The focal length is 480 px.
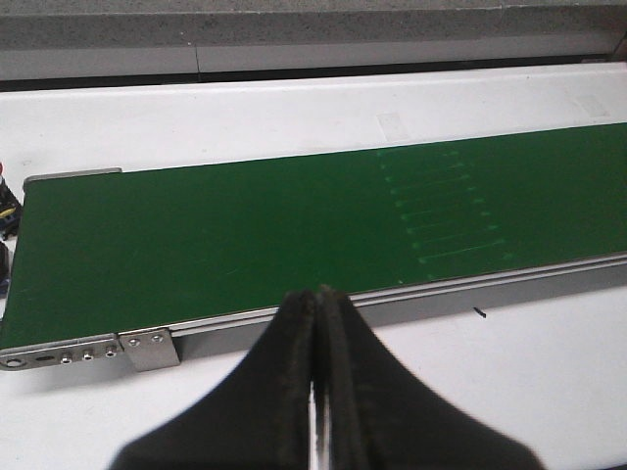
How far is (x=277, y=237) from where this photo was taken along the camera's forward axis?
391 millimetres

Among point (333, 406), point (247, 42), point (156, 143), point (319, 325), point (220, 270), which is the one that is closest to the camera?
point (333, 406)

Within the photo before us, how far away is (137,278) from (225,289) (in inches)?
2.58

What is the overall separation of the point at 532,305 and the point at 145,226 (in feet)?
1.154

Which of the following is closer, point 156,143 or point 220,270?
point 220,270

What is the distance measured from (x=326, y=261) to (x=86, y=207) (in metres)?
0.200

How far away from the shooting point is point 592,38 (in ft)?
2.163

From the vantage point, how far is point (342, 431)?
0.227 feet

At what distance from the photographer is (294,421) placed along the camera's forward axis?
6.6 cm

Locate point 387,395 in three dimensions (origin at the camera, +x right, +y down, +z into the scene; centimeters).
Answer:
(1.1, 2.7, 7.2)

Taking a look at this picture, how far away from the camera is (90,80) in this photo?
0.576 m

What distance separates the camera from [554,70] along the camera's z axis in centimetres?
67.5

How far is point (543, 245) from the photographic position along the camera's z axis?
0.406 metres

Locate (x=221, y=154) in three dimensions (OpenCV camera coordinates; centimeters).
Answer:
(-10.2, -6.5, 53.0)

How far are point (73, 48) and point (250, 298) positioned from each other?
0.374 meters

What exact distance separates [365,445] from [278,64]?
0.588 m

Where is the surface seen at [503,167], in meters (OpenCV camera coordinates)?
(0.178, -0.043, 0.457)

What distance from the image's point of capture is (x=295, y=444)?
0.063 metres

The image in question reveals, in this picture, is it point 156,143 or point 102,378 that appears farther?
point 156,143

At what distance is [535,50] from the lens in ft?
2.167

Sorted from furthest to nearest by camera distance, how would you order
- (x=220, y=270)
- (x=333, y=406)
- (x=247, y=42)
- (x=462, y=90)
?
(x=462, y=90)
(x=247, y=42)
(x=220, y=270)
(x=333, y=406)

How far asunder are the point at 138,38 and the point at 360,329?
1.756ft

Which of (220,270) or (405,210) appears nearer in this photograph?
(220,270)
